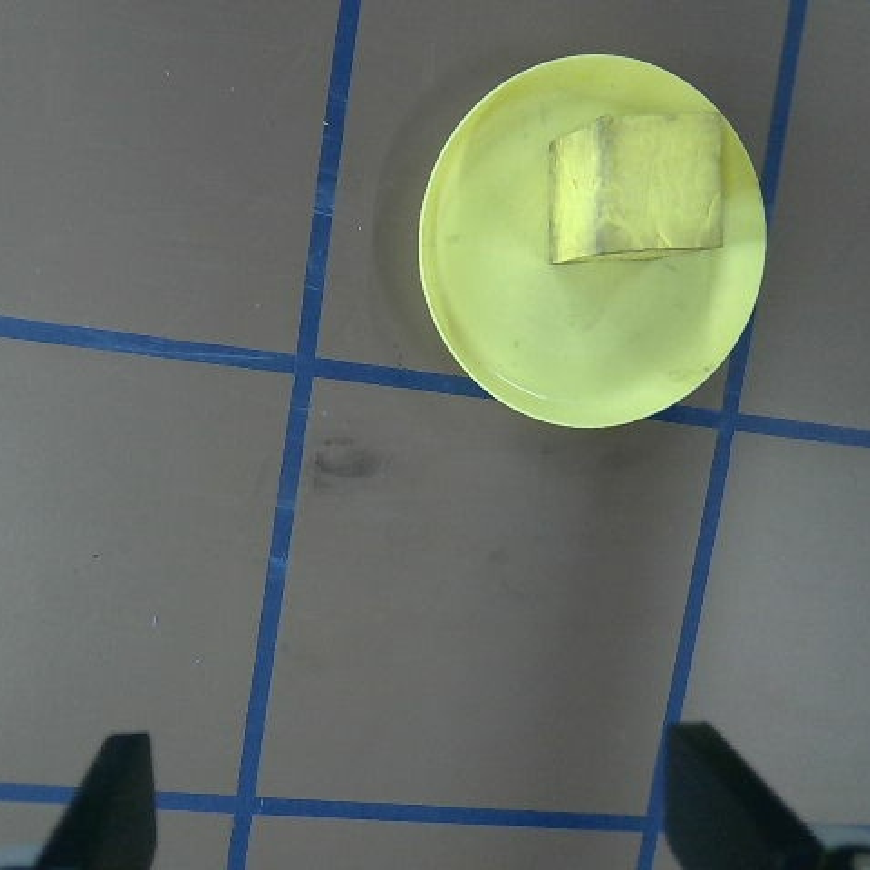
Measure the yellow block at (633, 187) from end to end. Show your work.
Actual span ~ 8.3 cm
Edge pixels: (547, 190), (723, 184)
Span in pixels = sqrt((723 - 547)**2 + (190 - 184)**2) = 176 px
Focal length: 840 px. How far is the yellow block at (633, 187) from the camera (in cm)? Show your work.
Depth = focal length * actual span / span in pixels = 840 * 8.3 / 176 = 39.6 cm
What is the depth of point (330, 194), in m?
0.42
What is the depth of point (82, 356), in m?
0.41
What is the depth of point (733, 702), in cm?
48.6
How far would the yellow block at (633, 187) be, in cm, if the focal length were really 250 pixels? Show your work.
Depth = focal length * actual span / span in pixels = 250 * 8.3 / 176 = 11.8 cm
